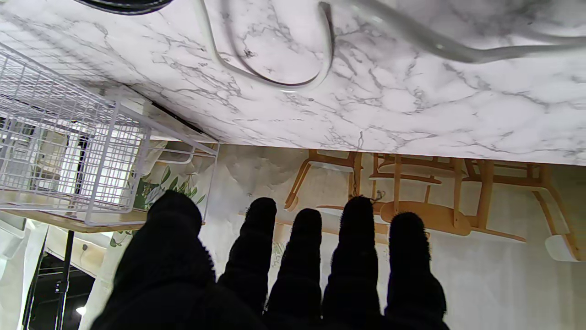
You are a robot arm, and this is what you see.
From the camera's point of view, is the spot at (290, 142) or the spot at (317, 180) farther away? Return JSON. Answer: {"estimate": "spot at (317, 180)"}
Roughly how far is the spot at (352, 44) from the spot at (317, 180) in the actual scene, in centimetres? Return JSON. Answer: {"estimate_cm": 51.9}
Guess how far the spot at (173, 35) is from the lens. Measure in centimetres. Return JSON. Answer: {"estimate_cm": 19.1}
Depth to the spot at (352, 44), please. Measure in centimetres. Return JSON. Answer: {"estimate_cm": 16.6}
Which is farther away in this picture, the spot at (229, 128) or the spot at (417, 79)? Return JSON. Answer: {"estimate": "spot at (229, 128)"}
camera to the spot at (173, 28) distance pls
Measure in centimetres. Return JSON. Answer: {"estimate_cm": 18.3}
